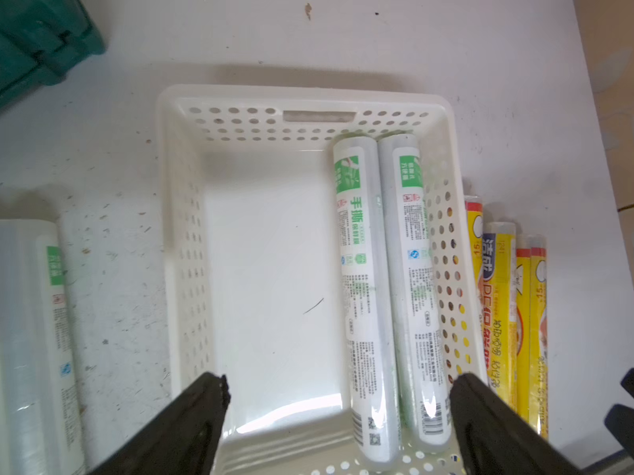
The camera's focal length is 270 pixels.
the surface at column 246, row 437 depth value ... 27 cm
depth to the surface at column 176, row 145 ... 22 cm
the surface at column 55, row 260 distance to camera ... 24 cm
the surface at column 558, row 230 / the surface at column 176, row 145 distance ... 47 cm
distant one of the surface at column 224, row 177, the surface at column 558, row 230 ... the surface at column 558, row 230
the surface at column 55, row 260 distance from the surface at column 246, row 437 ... 23 cm
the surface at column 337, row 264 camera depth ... 29 cm
